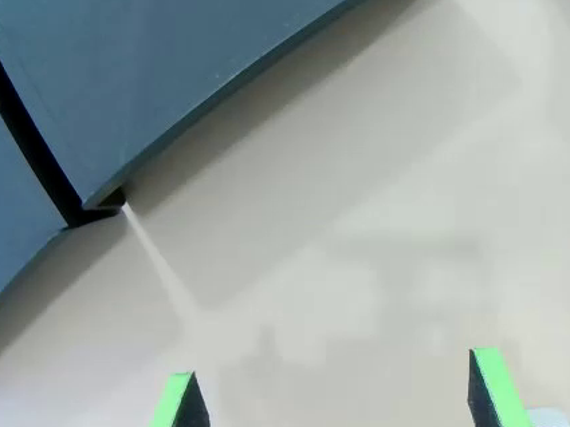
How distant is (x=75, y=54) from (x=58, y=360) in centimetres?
18.8

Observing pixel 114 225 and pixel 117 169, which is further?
pixel 114 225

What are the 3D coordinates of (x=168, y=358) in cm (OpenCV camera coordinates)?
(-6.7, 8.1, 26.3)

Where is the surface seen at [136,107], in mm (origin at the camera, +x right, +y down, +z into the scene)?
(-68, -48, 213)

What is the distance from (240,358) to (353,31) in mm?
192

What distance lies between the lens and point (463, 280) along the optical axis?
23.1 cm

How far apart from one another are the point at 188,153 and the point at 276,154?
0.173 feet

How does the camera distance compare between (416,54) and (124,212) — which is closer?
(416,54)

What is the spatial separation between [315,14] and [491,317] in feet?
0.552

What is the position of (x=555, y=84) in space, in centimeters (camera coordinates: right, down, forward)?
(14.6, -7.2, 23.1)

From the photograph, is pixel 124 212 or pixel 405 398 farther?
pixel 124 212

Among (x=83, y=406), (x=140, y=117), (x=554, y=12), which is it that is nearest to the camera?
(x=140, y=117)

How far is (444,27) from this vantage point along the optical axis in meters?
0.250

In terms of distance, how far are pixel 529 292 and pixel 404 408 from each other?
0.087 metres

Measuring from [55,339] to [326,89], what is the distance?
0.744 ft

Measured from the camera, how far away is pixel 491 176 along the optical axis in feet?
0.768

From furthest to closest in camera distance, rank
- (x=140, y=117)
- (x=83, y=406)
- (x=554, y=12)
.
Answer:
(x=83, y=406) → (x=554, y=12) → (x=140, y=117)

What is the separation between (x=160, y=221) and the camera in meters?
0.274

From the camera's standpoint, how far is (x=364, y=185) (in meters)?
0.249

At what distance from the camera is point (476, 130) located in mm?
239

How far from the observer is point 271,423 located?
9.60 inches

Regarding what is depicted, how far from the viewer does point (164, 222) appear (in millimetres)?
274

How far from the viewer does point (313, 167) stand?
0.257 metres
